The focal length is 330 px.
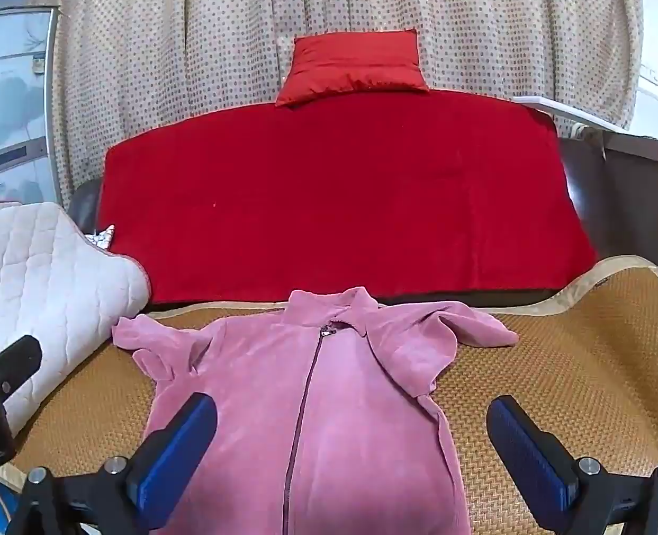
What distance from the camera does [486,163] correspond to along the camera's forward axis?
707 mm

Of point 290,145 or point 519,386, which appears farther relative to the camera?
point 290,145

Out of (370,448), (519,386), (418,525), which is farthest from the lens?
(519,386)

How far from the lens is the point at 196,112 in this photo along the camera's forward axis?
1.019 m

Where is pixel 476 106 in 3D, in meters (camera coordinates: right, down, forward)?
(0.383, -0.442, 0.732)

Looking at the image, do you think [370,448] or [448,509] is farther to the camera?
[370,448]

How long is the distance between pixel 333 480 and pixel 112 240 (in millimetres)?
930

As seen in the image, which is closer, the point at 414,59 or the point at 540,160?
the point at 540,160

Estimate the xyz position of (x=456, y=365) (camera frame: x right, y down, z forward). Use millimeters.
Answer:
(196, 149, 459)

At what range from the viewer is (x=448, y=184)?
0.711 meters

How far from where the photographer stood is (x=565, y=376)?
0.394m

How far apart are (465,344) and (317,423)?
28.8cm

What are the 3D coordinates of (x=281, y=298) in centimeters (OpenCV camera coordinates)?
(-10.6, 6.9, 72.7)

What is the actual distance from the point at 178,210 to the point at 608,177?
51.04 inches

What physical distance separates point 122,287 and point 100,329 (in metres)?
0.127

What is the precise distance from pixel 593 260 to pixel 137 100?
5.146ft

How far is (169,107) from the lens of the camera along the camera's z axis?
3.302 feet

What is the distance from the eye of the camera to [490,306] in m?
0.646

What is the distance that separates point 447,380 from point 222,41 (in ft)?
3.995

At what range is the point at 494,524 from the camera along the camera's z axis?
0.746 feet

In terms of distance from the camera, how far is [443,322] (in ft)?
1.609

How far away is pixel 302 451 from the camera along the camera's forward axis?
326mm

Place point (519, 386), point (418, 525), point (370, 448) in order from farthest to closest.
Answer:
1. point (519, 386)
2. point (370, 448)
3. point (418, 525)
